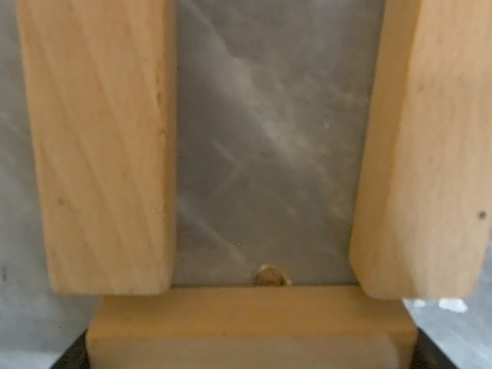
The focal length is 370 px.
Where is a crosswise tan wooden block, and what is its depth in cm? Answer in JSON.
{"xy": [248, 349], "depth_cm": 8.0}
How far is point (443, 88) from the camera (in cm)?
6.8
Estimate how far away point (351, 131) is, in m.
0.085
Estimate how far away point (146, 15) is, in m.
0.062
